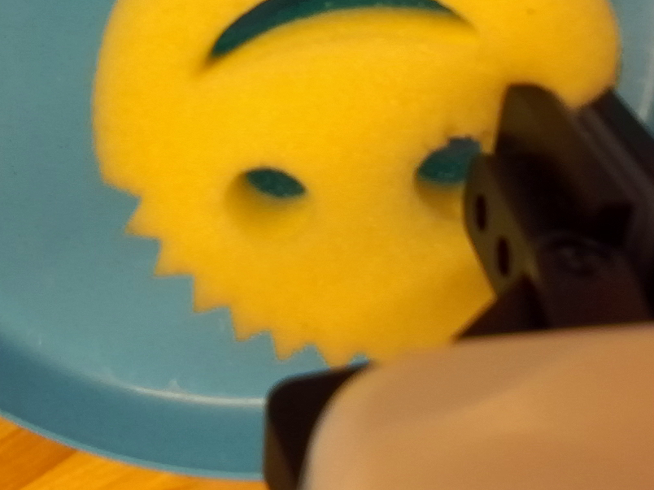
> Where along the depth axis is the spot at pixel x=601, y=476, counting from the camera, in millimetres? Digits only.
71
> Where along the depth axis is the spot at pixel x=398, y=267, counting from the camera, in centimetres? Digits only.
18.1
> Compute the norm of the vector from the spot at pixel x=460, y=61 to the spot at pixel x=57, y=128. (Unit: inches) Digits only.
4.8
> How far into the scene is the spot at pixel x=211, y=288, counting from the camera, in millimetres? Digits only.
187
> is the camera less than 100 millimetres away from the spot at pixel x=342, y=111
no
